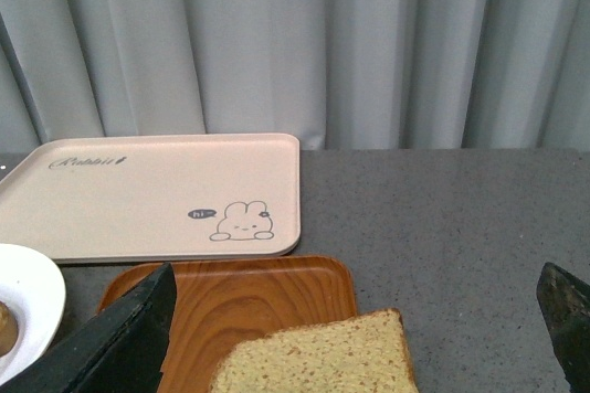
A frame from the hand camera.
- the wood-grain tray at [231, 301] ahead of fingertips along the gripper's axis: 0.210m
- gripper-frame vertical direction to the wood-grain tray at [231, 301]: Down
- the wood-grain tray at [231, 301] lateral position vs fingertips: Left: 0.081m
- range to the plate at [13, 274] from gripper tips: 0.427m
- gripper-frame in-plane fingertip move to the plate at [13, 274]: Left: 0.288m, then down: 0.215m
